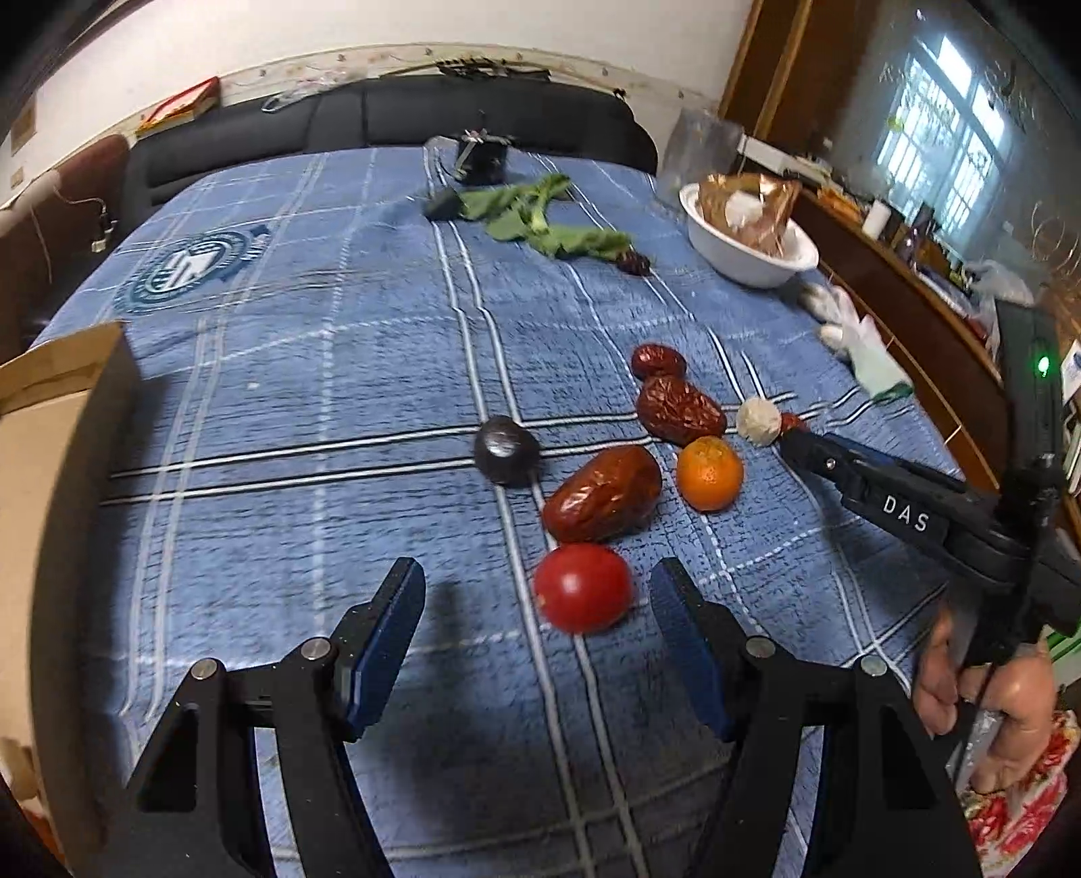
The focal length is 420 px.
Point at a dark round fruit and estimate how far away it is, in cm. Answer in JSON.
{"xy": [505, 449], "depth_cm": 15.3}
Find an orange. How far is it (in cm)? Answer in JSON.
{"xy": [707, 467], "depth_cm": 15.7}
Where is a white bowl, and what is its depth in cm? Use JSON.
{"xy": [741, 263], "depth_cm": 30.3}
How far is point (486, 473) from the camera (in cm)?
15.6
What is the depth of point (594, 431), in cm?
18.7
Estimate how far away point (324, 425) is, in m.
0.16
